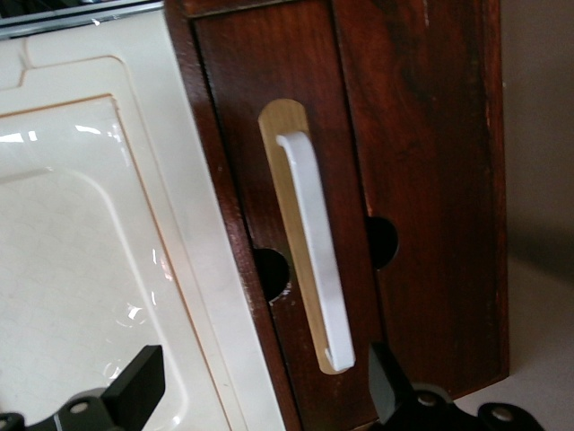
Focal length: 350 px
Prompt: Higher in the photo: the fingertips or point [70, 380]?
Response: The fingertips are higher in the photo.

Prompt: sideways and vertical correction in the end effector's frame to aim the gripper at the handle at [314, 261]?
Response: Move 1.1 inches right and 0.8 inches up.

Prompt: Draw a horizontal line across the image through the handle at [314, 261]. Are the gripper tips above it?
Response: No.

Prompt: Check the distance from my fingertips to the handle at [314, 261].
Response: I'd put it at 2.3 inches.

